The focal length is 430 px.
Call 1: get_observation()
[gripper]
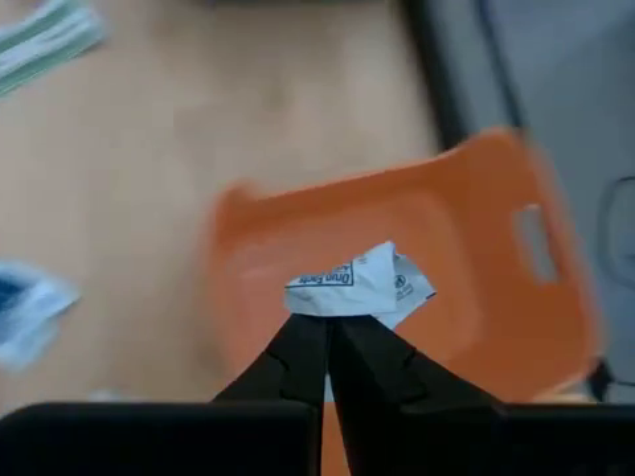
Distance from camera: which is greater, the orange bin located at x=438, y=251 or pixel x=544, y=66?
pixel x=544, y=66

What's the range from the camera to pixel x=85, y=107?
0.23 m

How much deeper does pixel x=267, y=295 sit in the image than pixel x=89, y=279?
0.03 m

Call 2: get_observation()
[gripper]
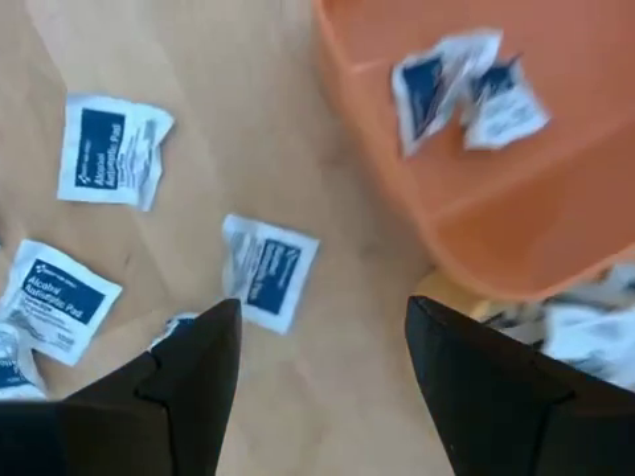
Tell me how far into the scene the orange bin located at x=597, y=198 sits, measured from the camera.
0.18 m

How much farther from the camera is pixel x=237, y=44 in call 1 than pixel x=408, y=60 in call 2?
0.08 m

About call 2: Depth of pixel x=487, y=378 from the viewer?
0.07 m

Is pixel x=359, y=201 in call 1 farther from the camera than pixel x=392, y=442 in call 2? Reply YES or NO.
YES

